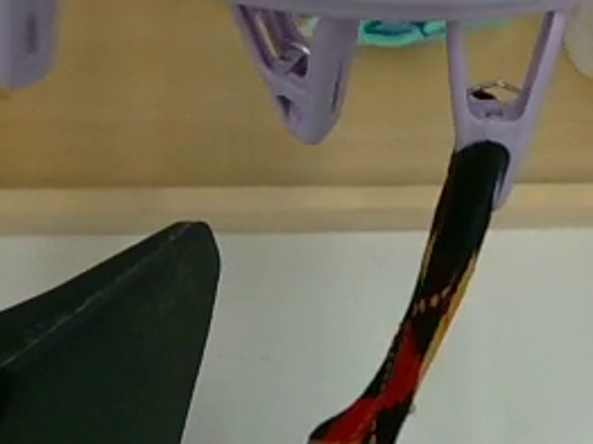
How much is the distance from the spot at pixel (302, 241) to the spot at pixel (234, 223)?
Options: 1.0 in | 1.9 in | 0.6 in | 0.3 in
1.9 in
Check whether the distance from the camera to the spot at pixel (372, 171) exceeds 14 in.
Options: Yes | No
Yes
How far back from the lens is the spot at pixel (302, 241)?
Options: 46.8 in | 23.9 in
23.9 in
Compare the depth of the spot at pixel (136, 89) and the spot at pixel (66, 340); which is closer to the camera?
Options: the spot at pixel (136, 89) | the spot at pixel (66, 340)
the spot at pixel (66, 340)
So how far away from us is the spot at pixel (50, 80) in this picture?
Options: 42.7 in | 25.2 in | 72.4 in
25.2 in
How much deeper does the spot at pixel (234, 223) sit in the image than the spot at pixel (73, 386)?
Options: 18.9 in | 9.2 in | 38.6 in
18.9 in
